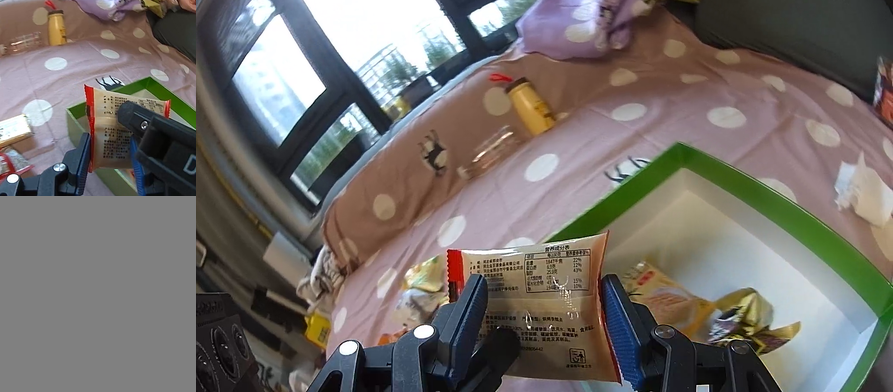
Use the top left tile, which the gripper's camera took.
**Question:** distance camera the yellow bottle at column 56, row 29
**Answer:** 544 millimetres

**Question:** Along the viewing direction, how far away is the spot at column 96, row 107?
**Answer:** 124 millimetres

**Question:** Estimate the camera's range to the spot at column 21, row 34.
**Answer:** 510 millimetres

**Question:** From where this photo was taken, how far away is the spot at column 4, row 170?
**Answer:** 186 millimetres

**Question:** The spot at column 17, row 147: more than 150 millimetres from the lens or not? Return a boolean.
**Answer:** true

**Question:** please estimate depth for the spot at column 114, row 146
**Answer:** 116 millimetres

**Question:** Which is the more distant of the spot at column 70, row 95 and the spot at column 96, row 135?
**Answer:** the spot at column 70, row 95

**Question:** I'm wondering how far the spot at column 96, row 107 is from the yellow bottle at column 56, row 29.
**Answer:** 522 millimetres

